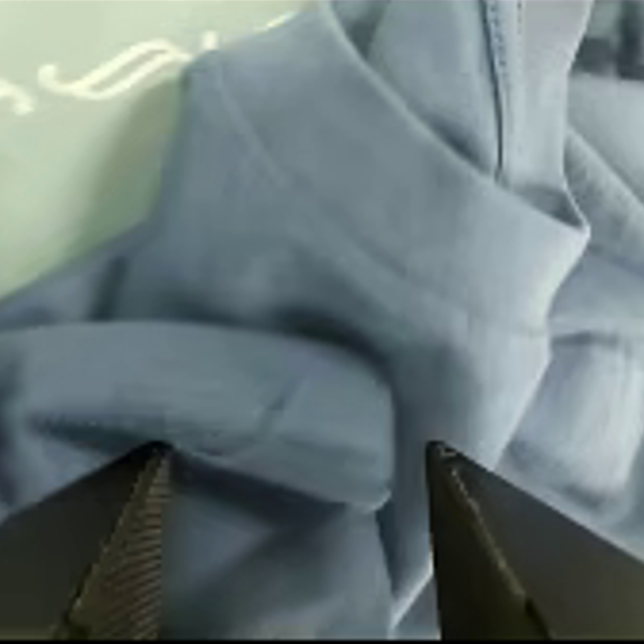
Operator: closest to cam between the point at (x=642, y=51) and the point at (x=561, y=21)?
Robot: point at (x=561, y=21)
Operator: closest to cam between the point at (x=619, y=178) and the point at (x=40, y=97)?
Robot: point at (x=40, y=97)
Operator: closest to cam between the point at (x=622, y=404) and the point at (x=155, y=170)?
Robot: point at (x=155, y=170)
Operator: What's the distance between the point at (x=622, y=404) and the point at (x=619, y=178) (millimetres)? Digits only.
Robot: 61
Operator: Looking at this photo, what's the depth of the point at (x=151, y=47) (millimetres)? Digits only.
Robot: 183
